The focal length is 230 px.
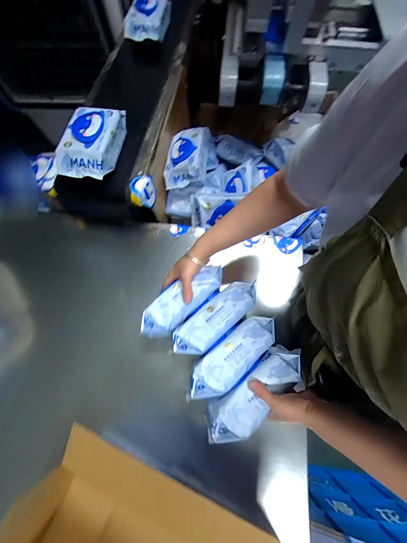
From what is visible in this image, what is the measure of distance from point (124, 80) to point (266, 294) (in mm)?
1234

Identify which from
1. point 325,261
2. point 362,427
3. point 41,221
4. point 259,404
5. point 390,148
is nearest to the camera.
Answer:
point 390,148

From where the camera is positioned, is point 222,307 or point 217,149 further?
point 217,149

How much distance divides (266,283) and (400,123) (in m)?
1.048

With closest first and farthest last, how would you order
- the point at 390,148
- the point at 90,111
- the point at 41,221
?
the point at 390,148 → the point at 90,111 → the point at 41,221

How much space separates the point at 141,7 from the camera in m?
1.074

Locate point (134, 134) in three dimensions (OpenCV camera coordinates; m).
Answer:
(-0.222, -0.442, 0.748)

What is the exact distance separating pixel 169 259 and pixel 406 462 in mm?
559

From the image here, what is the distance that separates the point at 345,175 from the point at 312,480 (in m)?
1.348

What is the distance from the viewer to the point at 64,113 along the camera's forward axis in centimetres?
164.1

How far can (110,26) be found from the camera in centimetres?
126.1

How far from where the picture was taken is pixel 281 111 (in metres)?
1.072

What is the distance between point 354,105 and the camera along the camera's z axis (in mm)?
192

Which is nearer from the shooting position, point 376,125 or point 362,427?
point 376,125

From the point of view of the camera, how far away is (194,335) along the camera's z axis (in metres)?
0.444

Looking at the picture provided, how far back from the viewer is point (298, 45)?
1.960 ft

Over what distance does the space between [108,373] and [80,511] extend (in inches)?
20.66

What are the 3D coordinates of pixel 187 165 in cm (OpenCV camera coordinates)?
(-4.7, -31.5, 69.0)

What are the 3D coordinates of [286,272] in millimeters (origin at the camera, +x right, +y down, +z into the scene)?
(438, 5, 1223)

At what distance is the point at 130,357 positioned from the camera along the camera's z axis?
3.074 ft

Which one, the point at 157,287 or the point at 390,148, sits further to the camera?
the point at 157,287

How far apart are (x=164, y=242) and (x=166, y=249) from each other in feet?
0.075

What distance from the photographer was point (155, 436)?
1.925 feet
